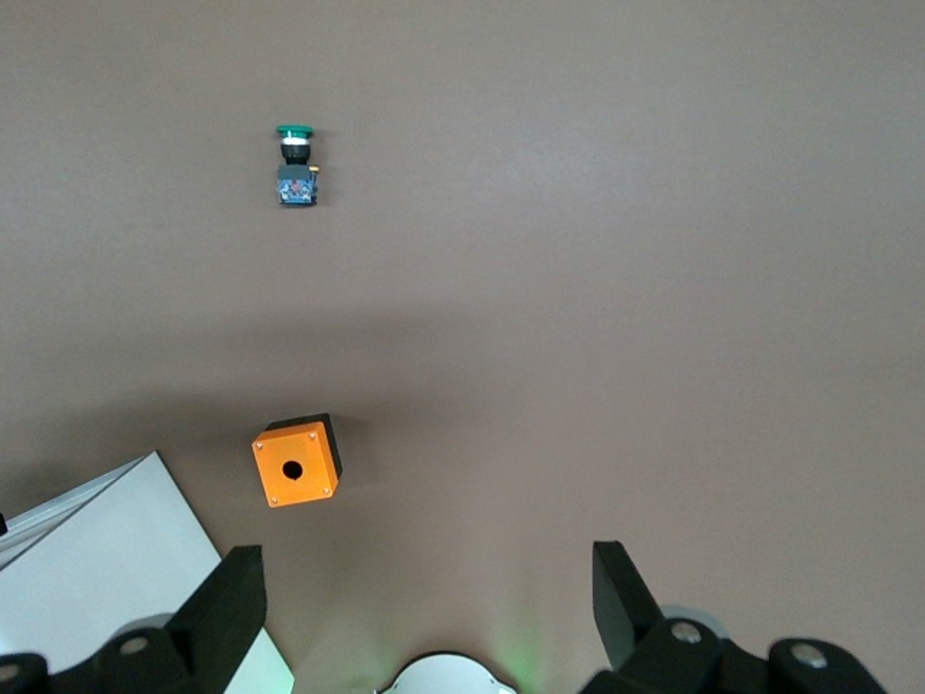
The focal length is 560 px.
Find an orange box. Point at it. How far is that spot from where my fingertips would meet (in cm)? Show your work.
Where the fingertips would meet: at (429, 552), depth: about 16.4 cm
Orange box: at (297, 456), depth: about 60.5 cm
Forward = object depth - fingertip depth = 60.5 - 16.4 = 44.1 cm
Right of the fingertips: about -17.2 cm
Down from the fingertips: about 5.6 cm
Total distance = sqrt(forward^2 + right^2 + down^2) = sqrt(44.1^2 + (-17.2)^2 + 5.6^2) = 47.7 cm
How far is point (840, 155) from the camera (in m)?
0.612
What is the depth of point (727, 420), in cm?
67.6
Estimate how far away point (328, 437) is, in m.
0.645
